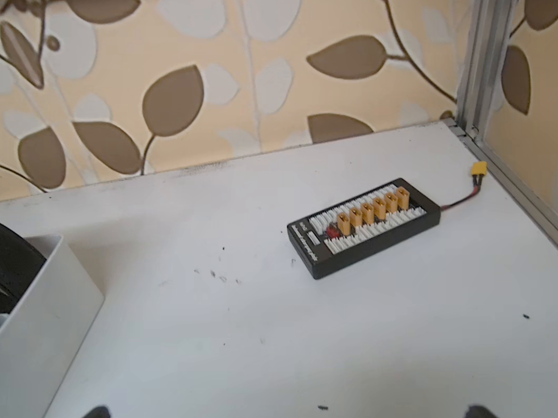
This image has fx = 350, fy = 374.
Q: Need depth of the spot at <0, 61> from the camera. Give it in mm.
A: Around 470 millimetres.
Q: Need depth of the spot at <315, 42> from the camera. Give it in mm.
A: Around 496 millimetres.
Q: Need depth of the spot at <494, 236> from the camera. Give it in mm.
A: Around 342 millimetres.
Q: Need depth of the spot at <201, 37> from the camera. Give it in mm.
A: Around 481 millimetres.
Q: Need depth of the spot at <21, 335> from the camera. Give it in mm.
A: Around 255 millimetres.
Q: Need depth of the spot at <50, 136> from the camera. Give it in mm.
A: Around 528 millimetres.
